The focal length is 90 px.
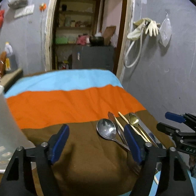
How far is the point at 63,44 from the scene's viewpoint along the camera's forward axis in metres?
1.578

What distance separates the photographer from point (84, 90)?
0.319 meters

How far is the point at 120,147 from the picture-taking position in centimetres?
15.2

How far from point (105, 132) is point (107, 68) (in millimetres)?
1220

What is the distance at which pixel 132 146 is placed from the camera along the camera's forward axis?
0.255 feet

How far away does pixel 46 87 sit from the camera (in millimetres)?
292

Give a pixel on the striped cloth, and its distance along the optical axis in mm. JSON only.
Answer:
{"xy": [71, 105], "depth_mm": 240}

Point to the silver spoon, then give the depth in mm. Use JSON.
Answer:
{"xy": [107, 131], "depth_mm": 166}

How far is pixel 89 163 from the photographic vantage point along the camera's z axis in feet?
0.395

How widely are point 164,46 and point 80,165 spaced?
818 millimetres

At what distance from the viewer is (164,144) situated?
0.160 metres

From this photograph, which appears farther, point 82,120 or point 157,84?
point 157,84

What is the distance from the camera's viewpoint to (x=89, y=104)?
0.256 meters

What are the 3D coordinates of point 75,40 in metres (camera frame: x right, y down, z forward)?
(-0.468, -1.225, 1.643)

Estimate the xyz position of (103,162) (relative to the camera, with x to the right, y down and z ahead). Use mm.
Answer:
(9, 105, 124)

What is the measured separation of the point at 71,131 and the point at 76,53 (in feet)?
4.189

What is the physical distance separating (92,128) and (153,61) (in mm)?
792

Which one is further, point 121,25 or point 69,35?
point 69,35

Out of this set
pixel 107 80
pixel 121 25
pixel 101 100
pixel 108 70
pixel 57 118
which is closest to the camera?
pixel 57 118
